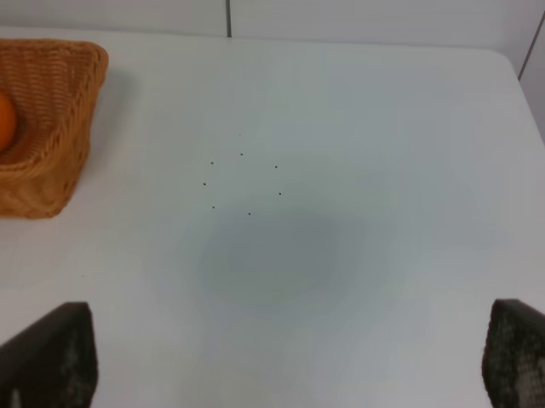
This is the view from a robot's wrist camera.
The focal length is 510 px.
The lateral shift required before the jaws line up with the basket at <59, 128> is 0.18 m left.
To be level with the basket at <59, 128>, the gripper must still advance 0.33 m.
